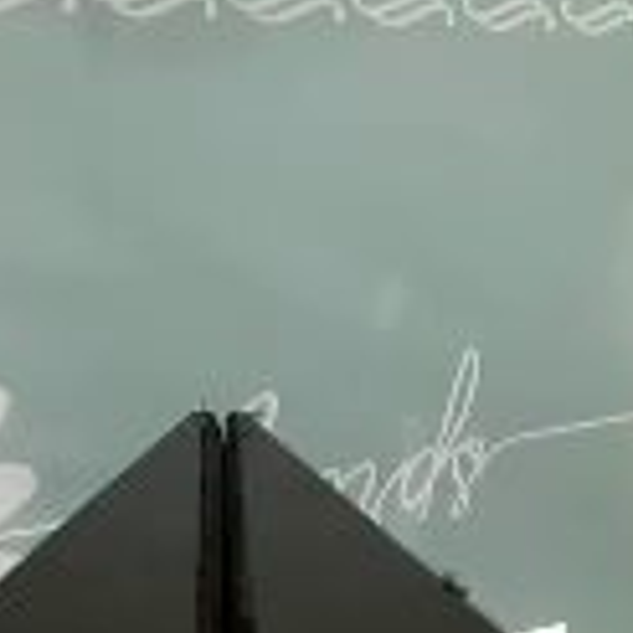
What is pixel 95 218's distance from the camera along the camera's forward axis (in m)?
0.264

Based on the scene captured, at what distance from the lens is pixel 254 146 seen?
0.933ft

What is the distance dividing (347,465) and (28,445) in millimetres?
85

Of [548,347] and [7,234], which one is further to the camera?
[548,347]

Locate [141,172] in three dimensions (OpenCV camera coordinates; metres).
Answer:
(-0.038, -0.032, 0.269)

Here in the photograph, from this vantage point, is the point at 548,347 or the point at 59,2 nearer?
the point at 59,2

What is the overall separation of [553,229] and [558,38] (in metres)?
0.051

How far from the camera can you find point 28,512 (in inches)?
10.42

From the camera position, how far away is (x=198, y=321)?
0.925 ft

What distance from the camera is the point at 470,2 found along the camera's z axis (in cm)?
31.4

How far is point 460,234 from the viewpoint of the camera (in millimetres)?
323

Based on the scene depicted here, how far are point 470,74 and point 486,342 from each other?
71 mm

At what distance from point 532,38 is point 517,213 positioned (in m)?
0.046

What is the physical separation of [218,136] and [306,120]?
24 mm

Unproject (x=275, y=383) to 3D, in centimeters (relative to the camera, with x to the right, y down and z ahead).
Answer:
(-1.0, 1.6, 29.6)

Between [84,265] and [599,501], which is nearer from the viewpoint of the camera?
[84,265]

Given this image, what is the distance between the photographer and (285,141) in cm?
28.9

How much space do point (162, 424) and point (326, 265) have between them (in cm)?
5.6

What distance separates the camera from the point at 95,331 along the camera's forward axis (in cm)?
26.8

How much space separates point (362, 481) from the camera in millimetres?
315

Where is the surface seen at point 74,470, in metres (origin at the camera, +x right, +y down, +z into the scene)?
(-0.053, 0.034, 0.270)
